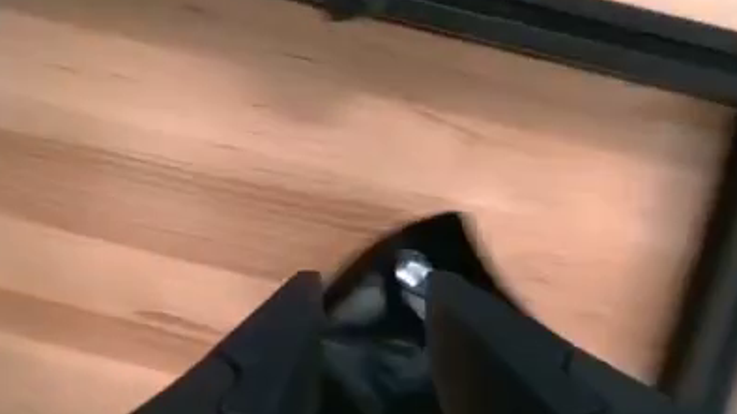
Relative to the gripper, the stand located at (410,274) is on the right.
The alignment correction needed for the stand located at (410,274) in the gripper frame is 2.0 centimeters to the right and 4.8 centimeters down.
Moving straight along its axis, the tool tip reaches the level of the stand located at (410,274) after 9.7 centimeters.
